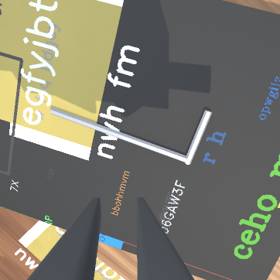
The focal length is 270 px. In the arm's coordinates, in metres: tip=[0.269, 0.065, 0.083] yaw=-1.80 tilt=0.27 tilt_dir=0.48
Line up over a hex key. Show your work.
Hex key: pixel (141, 142)
Going straight down, the gripper lands at: (140, 156)
Gap right in the image ≈ 0.001 m
Gap up in the image ≈ 0.009 m
Image right, in the arm's axes = (cos(yaw), sin(yaw)) = (cos(-1.80), sin(-1.80)) = (-0.227, -0.974)
Image up, in the arm's axes = (-sin(yaw), cos(yaw)) = (0.974, -0.227)
Move = gap right × image right + gap up × image up = 0.001 × (-0.227, -0.974) + 0.009 × (0.974, -0.227) = (0.009, -0.003) m
New position = tip + move = (0.269, 0.065) + (0.009, -0.003) = (0.278, 0.062) m
Distance to move = √(0.009² + (-0.003)²) = 0.009 m
Lined up before moving (within 0.02 m)? 0.009 < 0.02, so yes
